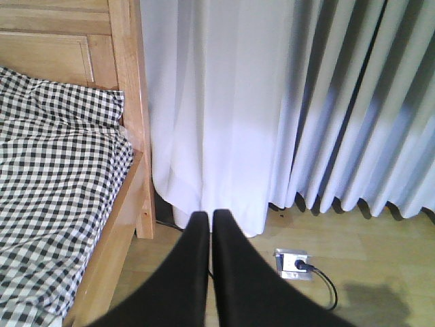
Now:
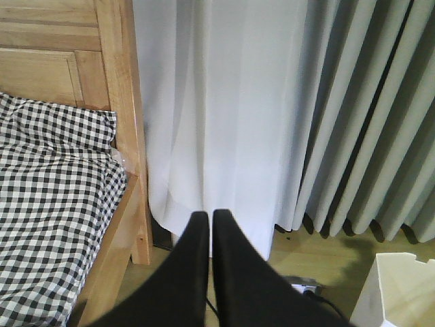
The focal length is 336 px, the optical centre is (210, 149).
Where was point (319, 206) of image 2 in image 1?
[309, 184]
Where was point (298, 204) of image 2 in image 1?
[290, 183]
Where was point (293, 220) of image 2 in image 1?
[286, 198]
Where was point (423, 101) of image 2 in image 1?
[402, 84]
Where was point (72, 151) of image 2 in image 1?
[84, 126]
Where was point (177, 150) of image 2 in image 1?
[178, 129]
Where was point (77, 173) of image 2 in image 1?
[91, 143]
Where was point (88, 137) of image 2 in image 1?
[98, 114]
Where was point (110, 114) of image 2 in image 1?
[118, 94]
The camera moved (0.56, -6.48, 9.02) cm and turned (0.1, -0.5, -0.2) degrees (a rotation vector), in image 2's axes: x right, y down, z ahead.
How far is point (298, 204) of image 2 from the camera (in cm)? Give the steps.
In image 1: (290, 183)
Lens distortion: small
With the camera's turn undone = (290, 183) rotated by (-0.1, 0.5, 0.2) degrees = (293, 184)
Disparity in y = 184 - 204 = -20 px
Pixels from centre = 184 - 149 = 35 px
Depth = (focal length · move down - pixels from centre · move ahead) / disparity = (336 · (-6.48) - 35 · 9.02) / (-20) = (-2177.28 - 315.7) / (-20) = -2492.98 / (-20) = 124.6 cm
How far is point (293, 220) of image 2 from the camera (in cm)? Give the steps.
In image 1: (286, 198)
Lens distortion: small
With the camera's turn undone = (286, 198) rotated by (-0.1, 0.5, 0.2) degrees = (289, 199)
Disparity in y = 199 - 220 = -21 px
Pixels from centre = 199 - 149 = 50 px
Depth = (focal length · move down - pixels from centre · move ahead) / disparity = (336 · (-6.48) - 50 · 9.02) / (-21) = (-2177.28 - 451) / (-21) = -2628.28 / (-21) = 125.2 cm
